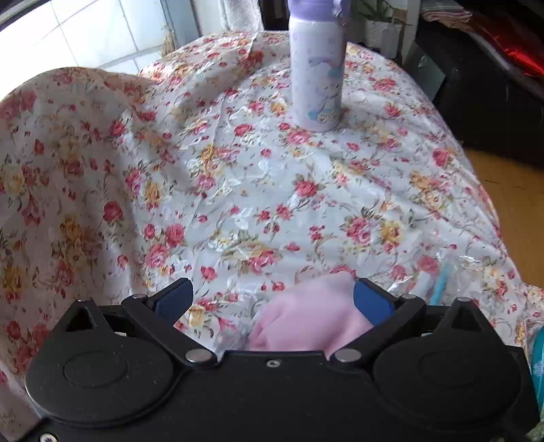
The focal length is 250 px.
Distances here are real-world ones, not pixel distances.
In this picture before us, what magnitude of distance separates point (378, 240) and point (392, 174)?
0.086 m

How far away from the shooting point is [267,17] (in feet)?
1.702

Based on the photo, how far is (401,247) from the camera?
0.700 feet

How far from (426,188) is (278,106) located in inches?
8.76

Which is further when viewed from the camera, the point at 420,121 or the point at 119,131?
the point at 420,121

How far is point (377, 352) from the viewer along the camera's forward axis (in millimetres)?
63

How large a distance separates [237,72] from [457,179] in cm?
36.7

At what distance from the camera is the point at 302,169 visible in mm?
266

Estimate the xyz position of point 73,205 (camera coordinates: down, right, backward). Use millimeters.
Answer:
(-16, -204, -197)

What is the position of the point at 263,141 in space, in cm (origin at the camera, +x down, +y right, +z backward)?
(-9.6, -1.3, -29.6)

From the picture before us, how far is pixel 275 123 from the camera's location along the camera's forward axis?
0.312m

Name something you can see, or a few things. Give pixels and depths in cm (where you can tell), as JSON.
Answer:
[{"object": "pink soft cloth", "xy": [306, 316]}, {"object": "purple water bottle", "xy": [318, 68]}, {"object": "flowered tablecloth", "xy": [272, 190], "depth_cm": 25.7}]

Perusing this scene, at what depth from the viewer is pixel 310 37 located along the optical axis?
7.76 inches

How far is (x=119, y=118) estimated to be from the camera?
0.847 feet

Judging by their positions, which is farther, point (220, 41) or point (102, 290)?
point (220, 41)

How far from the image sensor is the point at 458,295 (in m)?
0.184

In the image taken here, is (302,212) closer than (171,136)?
Yes

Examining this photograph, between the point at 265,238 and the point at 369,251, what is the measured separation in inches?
3.76
